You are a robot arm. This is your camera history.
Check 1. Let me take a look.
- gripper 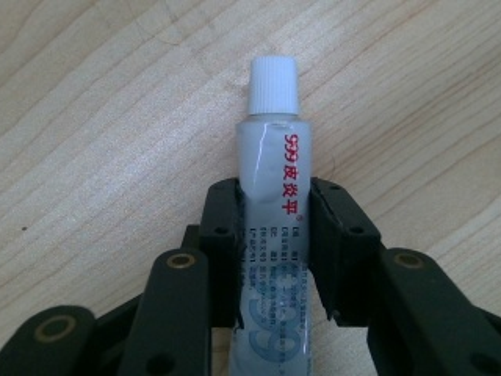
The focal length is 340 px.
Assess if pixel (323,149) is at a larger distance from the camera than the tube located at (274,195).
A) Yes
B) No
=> A) Yes
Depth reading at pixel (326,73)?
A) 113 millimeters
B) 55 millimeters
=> A) 113 millimeters
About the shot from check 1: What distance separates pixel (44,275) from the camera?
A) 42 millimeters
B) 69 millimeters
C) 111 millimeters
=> C) 111 millimeters
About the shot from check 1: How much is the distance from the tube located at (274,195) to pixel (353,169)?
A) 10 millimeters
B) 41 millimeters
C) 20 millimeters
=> B) 41 millimeters
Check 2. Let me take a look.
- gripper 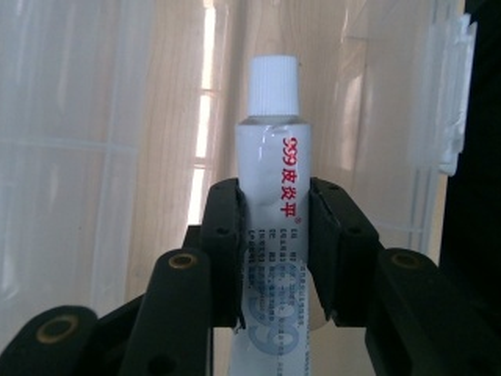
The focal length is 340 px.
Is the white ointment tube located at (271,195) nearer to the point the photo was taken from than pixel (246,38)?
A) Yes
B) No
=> A) Yes
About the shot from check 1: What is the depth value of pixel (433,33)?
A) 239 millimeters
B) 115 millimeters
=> B) 115 millimeters
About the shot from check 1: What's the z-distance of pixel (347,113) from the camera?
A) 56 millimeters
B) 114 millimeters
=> B) 114 millimeters
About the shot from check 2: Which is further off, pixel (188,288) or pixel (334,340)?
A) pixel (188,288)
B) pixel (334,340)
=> B) pixel (334,340)
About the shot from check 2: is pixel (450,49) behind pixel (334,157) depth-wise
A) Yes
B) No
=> B) No
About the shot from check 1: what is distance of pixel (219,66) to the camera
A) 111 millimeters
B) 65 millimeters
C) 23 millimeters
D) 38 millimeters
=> A) 111 millimeters
